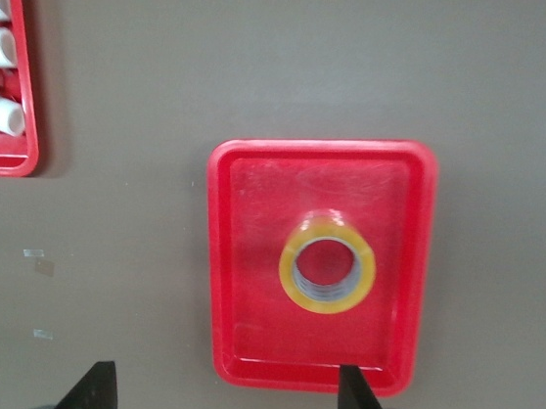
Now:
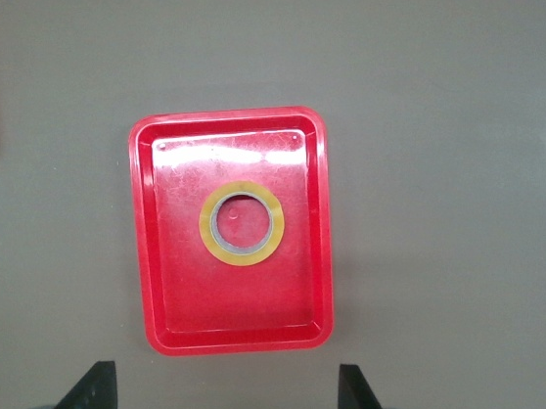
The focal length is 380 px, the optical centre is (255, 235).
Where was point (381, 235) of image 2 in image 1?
[481, 289]
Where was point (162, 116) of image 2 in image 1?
[246, 140]
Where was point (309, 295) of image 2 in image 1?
[388, 342]
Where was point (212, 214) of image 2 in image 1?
[295, 257]
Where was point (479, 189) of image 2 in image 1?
out of view
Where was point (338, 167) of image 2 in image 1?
[443, 210]
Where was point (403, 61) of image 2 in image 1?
out of view
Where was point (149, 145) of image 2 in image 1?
[228, 169]
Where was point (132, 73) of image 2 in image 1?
[215, 84]
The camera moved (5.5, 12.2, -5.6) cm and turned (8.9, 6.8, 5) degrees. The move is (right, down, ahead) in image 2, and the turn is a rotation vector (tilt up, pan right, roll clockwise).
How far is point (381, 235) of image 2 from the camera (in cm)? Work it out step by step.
Match in image 1: (481, 289)
Lens distortion: small
With the camera's turn undone = (481, 289) rotated by (-8.9, -6.8, -5) degrees = (435, 328)
Parallax in y = 328 - 235 = 93 px
Pixels from centre = 328 - 235 = 93 px
Depth = (focal length · move down - pixels from centre · move ahead) / parallax = (380 · 12.2 - 93 · (-5.6)) / 93 = (4636 - (-520.8)) / 93 = 5156.8 / 93 = 55.4 cm
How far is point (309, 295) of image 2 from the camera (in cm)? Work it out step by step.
Match in image 1: (388, 342)
Lens distortion: small
With the camera's turn undone = (388, 342) rotated by (-8.9, -6.8, -5) degrees = (356, 393)
Parallax in y = 393 - 295 = 98 px
Pixels from centre = 393 - 235 = 158 px
Depth = (focal length · move down - pixels from centre · move ahead) / parallax = (380 · 12.2 - 158 · (-5.6)) / 98 = (4636 - (-884.8)) / 98 = 5520.8 / 98 = 56.3 cm
